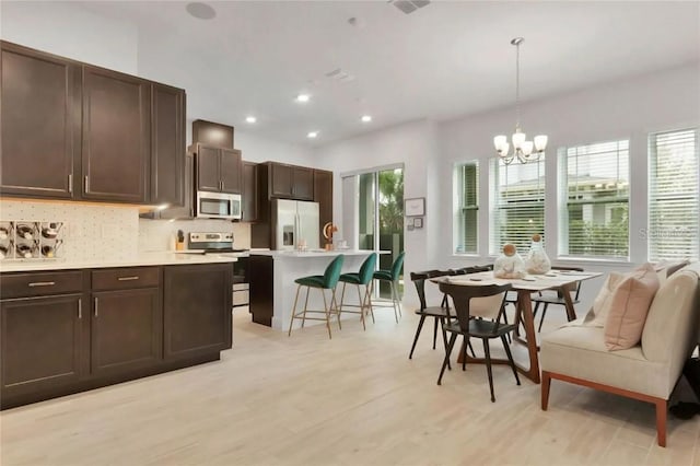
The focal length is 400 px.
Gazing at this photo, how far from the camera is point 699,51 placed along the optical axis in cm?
404

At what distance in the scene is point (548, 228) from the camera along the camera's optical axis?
5.40 meters

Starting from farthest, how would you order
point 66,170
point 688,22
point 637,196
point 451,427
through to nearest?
point 637,196
point 688,22
point 66,170
point 451,427

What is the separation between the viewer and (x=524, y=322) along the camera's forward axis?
3094 mm

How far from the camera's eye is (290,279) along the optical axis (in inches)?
185

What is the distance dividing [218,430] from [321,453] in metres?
0.64

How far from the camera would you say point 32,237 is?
2.95m

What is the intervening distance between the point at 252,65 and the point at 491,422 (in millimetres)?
4037

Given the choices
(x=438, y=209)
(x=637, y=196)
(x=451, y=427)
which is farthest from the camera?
(x=438, y=209)

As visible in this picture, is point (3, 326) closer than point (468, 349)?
Yes

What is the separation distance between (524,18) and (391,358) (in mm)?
3186

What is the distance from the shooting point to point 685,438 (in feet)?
7.09

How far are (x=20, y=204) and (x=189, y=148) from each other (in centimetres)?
331

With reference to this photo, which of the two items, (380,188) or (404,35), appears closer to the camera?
(404,35)

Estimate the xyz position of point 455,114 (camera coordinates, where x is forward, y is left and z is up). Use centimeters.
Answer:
(608, -161, 181)

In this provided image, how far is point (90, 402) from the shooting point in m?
2.64

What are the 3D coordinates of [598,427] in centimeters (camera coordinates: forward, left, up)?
(228, -142, -111)

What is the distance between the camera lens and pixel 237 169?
20.9 feet

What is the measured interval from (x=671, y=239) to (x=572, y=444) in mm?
3573

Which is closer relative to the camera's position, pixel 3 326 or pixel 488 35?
pixel 3 326

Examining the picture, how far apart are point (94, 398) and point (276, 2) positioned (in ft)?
10.6

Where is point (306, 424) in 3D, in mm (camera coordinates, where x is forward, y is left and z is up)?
(2322, 252, -1120)

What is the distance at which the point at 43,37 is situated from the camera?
121 inches
